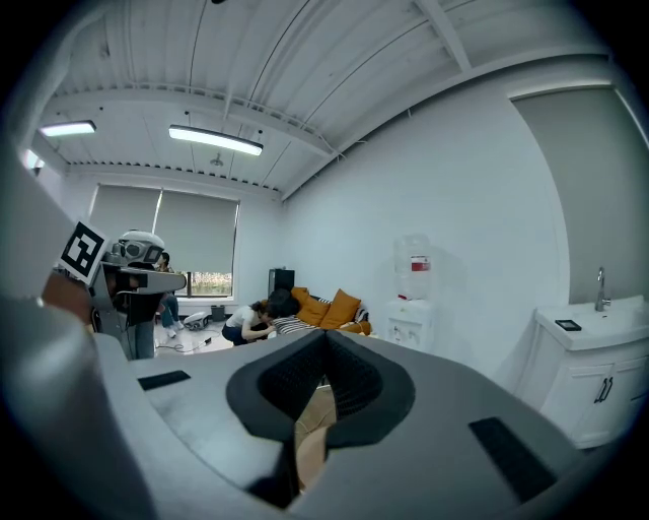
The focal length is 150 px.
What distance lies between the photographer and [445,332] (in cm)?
91.5

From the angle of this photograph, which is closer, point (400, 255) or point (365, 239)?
point (400, 255)

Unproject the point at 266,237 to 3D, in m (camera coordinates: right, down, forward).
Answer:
(-1.347, -0.368, 3.244)

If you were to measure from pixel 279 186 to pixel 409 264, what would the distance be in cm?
317.1

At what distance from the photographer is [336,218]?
2016mm

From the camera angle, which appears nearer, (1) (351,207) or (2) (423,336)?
(2) (423,336)

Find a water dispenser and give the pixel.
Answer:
(413, 296)

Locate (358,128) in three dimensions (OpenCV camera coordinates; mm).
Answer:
(388, -1564, 1588)

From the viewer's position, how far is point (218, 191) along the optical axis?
2.713 meters

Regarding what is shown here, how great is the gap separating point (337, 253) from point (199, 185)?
3.125m

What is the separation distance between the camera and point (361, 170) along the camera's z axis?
1701mm

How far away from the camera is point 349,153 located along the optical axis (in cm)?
188.1

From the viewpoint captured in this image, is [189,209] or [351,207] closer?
[351,207]

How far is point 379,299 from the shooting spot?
141.5cm

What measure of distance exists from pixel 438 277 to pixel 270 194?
346.8 centimetres

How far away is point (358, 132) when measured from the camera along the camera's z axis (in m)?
1.541

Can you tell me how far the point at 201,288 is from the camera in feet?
8.404

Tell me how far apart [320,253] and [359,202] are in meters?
0.910
